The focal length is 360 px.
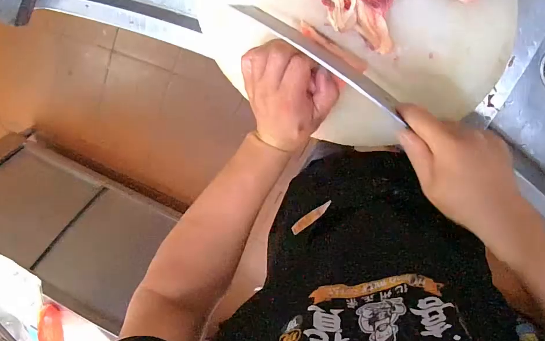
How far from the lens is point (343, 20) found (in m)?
0.379

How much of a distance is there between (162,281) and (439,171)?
0.290m

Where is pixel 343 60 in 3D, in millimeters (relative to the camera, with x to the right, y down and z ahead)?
(77, -122, 378)

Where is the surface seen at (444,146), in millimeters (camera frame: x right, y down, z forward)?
(146, -26, 285)

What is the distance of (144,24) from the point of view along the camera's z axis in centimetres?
47.9

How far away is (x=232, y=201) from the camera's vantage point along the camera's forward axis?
388 millimetres

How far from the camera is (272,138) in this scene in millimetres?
403

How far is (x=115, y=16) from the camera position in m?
0.481

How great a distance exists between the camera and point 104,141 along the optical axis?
1.380m

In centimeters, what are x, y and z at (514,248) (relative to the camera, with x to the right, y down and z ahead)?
(21.5, 5.7, 26.0)

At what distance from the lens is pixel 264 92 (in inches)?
14.90

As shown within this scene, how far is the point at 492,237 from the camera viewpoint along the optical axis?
0.867 feet

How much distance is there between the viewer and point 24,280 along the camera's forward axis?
38.27 inches
